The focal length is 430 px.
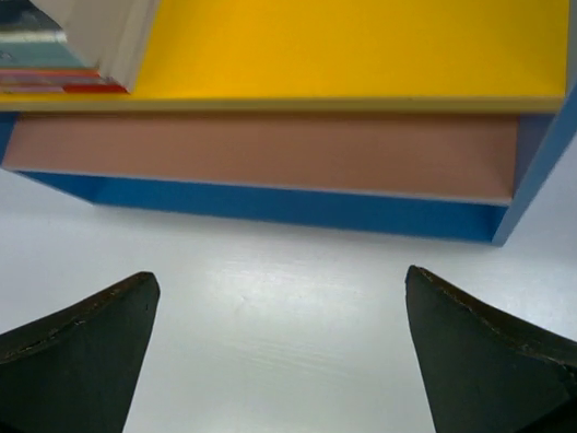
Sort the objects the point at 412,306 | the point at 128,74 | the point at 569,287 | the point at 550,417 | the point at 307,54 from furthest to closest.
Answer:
1. the point at 569,287
2. the point at 128,74
3. the point at 307,54
4. the point at 412,306
5. the point at 550,417

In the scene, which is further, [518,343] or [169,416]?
[169,416]

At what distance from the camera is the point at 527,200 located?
0.284 metres

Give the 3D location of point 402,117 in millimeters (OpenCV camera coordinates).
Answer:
(85, -74, 322)

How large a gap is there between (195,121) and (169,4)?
14.1 cm

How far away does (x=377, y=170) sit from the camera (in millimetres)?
318

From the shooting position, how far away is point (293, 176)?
0.338 m

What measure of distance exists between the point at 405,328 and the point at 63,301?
0.419m

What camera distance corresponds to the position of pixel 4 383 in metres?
0.071

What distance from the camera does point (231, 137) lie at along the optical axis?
36.5cm

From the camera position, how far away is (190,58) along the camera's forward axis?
230 millimetres

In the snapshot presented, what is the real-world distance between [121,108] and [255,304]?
27.5 cm

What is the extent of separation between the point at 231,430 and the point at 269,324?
0.114 metres

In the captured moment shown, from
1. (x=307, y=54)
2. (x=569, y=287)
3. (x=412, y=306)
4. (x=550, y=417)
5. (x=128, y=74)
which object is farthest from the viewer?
(x=569, y=287)

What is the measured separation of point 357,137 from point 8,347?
0.282 metres

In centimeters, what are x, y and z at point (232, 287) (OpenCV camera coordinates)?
(-6.2, 7.8, 48.0)

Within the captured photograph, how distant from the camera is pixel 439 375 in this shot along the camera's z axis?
4.42 inches

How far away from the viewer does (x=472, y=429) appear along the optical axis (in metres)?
0.092

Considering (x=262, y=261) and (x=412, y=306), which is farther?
(x=262, y=261)

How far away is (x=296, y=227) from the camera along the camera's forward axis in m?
0.476

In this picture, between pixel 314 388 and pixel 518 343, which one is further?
pixel 314 388

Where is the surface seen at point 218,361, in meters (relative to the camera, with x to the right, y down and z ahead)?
(-0.076, 0.156, 0.461)

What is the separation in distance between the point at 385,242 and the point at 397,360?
11.6cm
